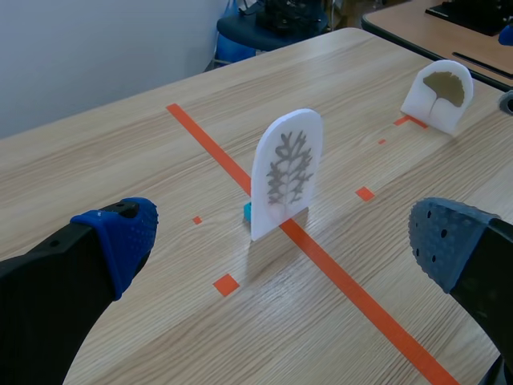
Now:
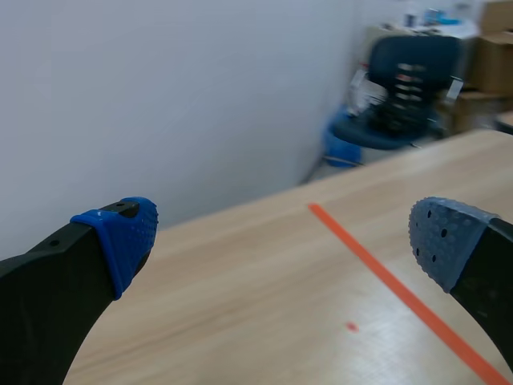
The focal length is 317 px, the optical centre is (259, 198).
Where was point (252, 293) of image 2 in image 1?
[98, 201]
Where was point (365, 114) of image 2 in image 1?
[254, 10]
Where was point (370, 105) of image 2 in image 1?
[260, 0]
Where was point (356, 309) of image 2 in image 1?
[203, 204]
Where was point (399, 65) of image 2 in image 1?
out of view
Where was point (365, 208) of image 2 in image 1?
[225, 108]
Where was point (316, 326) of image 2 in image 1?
[162, 225]
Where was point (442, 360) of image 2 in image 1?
[272, 238]
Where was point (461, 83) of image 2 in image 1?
out of view
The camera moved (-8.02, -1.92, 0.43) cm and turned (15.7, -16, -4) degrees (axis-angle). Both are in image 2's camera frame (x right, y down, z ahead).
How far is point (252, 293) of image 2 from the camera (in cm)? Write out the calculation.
In image 1: (98, 201)
Lens distortion: small
Corrected for the turn = (98, 201) rotated by (-15.7, 16, 4) degrees = (192, 278)
Shift in x = 192 - 252 = -60 px
Pixels from centre = 192 - 259 = -67 px
Depth = (focal length * move right - pixels from centre * move ahead) / shift = (317 * (-8.02) - (-67) * 0.43) / (-60) = (-2542.34 - (-28.81)) / (-60) = -2513.53 / (-60) = 41.9 cm
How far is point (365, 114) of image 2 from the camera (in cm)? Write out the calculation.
In image 1: (254, 10)
Lens distortion: small
Corrected for the turn = (254, 10) rotated by (-15.7, 16, 4) degrees = (350, 112)
Shift in x = 350 - 365 = -15 px
Pixels from centre = 350 - 259 = 91 px
Depth = (focal length * move right - pixels from centre * move ahead) / shift = (317 * (-8.02) - 91 * 0.43) / (-15) = (-2542.34 - 39.13) / (-15) = -2581.47 / (-15) = 172.1 cm
